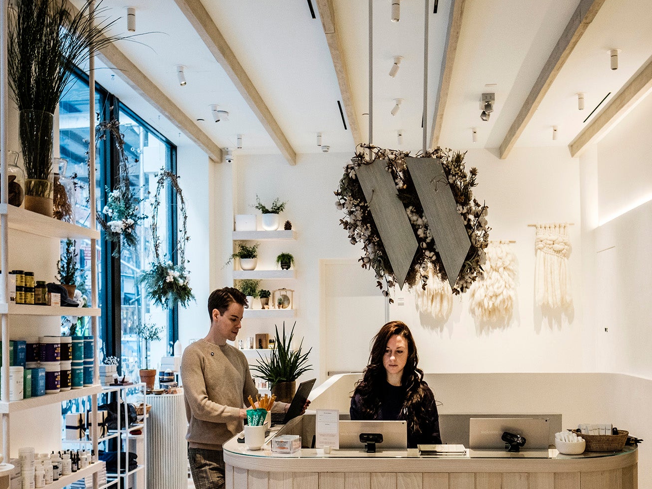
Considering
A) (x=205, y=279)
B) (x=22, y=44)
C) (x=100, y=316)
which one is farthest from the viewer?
(x=205, y=279)

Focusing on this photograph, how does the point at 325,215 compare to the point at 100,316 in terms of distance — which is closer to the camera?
the point at 100,316

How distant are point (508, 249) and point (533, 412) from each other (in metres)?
1.86

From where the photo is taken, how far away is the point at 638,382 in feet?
21.6

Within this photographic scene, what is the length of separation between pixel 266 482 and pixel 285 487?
0.08 meters

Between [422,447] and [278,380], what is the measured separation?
50.0 inches

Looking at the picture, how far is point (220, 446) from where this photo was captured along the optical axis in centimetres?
359

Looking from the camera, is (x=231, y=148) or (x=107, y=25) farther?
(x=231, y=148)

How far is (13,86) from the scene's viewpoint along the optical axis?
12.8ft

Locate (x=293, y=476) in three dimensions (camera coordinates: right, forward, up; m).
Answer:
(-0.13, 2.80, -0.90)

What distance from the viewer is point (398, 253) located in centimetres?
367

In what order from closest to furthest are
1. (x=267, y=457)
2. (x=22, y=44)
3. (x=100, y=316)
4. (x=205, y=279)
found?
(x=267, y=457)
(x=22, y=44)
(x=100, y=316)
(x=205, y=279)

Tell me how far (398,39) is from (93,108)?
2156 millimetres

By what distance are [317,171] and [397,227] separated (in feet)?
17.2

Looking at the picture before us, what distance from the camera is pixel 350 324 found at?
28.9 feet

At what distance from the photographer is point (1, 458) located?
3468 mm

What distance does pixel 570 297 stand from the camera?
8.25m

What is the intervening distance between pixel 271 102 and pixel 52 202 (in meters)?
3.19

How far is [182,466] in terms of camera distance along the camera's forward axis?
249 inches

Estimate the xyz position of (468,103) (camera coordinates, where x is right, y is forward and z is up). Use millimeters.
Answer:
(1310, 6821, 1296)

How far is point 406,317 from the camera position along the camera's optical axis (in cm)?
854

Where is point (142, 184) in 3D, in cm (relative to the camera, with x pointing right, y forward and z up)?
(-183, 736, 59)

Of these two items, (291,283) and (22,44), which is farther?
(291,283)
